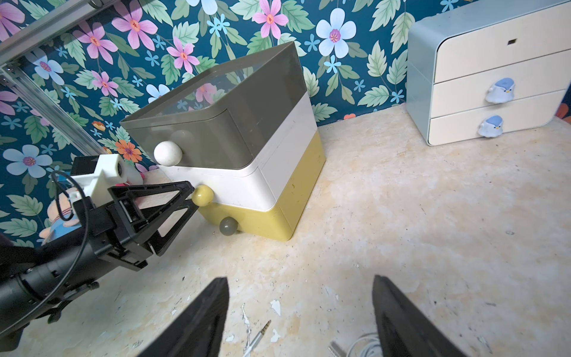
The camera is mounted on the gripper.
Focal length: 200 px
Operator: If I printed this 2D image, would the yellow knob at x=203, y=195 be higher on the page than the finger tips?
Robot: Yes
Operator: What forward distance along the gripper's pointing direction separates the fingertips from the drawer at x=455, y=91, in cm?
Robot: About 26.2 centimetres
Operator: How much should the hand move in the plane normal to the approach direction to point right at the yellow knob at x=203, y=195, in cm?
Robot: 12.9 centimetres left / 6.0 centimetres down
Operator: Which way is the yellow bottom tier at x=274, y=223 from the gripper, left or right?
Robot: Left
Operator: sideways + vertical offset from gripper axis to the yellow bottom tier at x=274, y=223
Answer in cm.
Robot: 3.0 centimetres left / 9.9 centimetres down
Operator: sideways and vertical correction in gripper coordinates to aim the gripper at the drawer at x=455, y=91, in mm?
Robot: 239 millimetres right / 57 millimetres up
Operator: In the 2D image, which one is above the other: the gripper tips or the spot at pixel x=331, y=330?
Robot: The gripper tips
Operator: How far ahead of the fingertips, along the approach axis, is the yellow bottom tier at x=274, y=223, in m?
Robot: About 0.163 metres
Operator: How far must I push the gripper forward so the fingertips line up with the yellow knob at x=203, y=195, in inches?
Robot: About 6.8 inches
